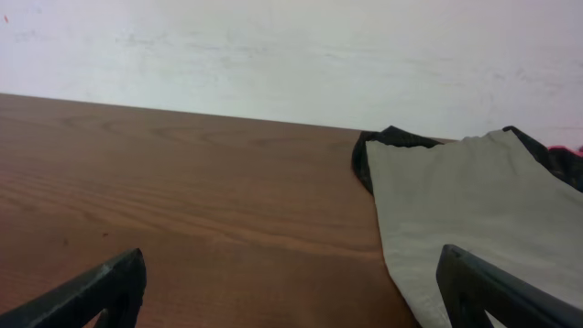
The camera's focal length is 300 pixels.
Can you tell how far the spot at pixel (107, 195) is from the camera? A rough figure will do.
38 cm

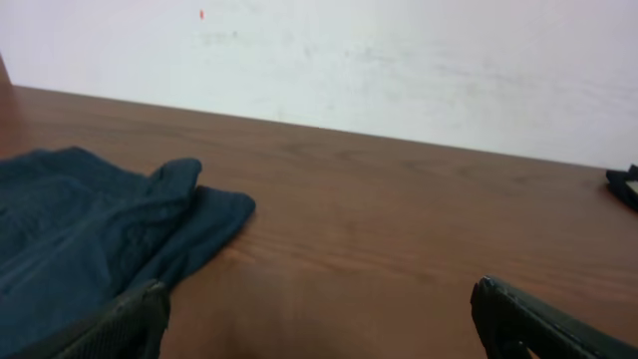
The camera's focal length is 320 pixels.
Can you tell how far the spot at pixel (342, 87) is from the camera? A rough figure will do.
57 cm

